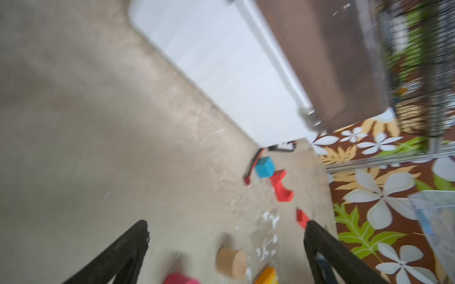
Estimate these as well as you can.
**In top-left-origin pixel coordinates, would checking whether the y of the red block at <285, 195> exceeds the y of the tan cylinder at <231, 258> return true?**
No.

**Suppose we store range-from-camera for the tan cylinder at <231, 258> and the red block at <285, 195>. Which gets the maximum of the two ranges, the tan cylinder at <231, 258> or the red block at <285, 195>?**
The red block.

